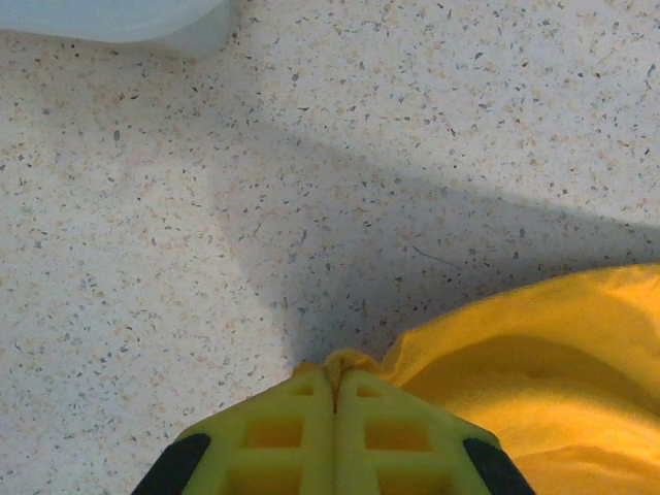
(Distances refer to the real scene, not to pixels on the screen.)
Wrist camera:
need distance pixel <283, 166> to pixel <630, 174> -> Around 17.4 centimeters.
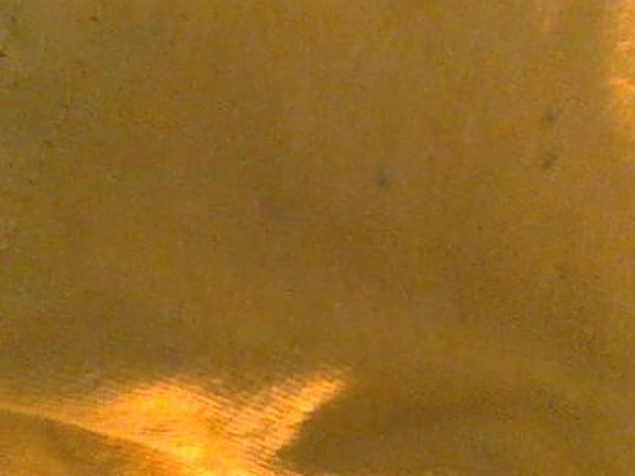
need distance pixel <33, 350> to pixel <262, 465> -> Around 3.0 centimeters.
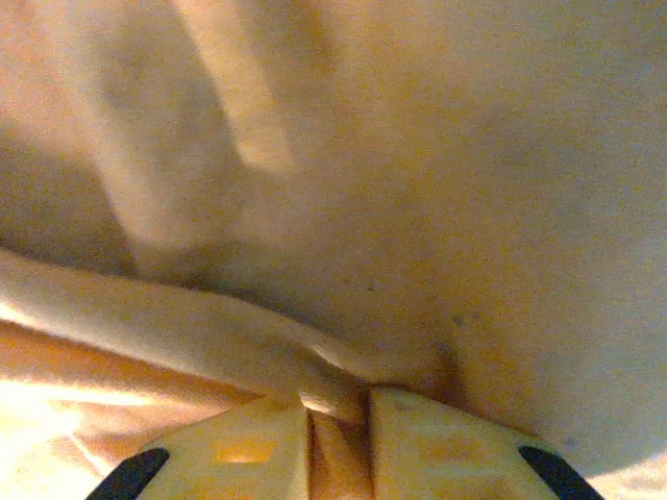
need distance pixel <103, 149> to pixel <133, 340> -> Around 3.8 centimeters.
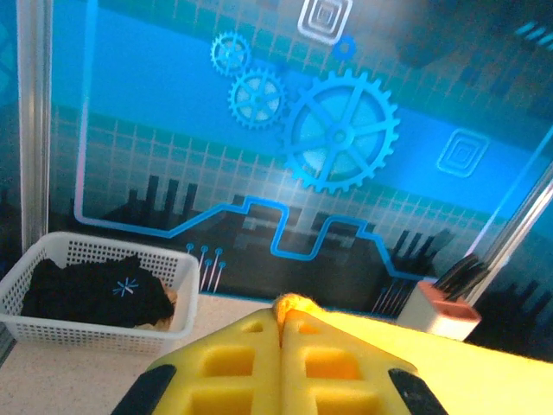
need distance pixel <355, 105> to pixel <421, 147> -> Around 20.7 centimeters.
